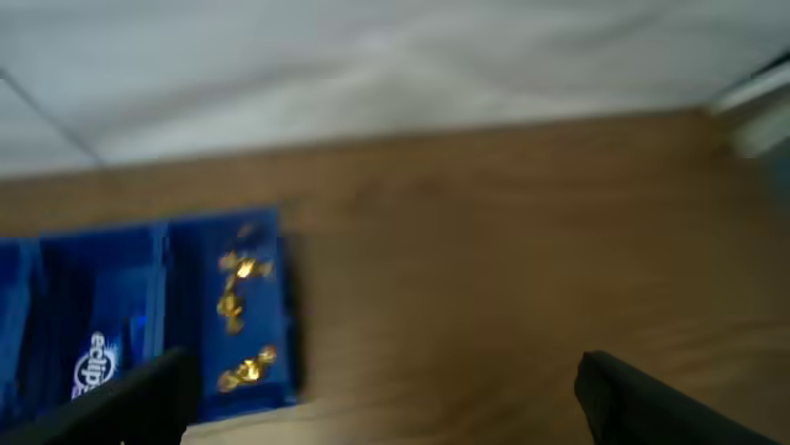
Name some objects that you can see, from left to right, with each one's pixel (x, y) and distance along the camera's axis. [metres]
1. blue plastic tray: [57, 289], 0.333 m
2. blue eclipse gum pack: [100, 360], 0.337 m
3. gold wrapped candy: [251, 370], 0.364 m

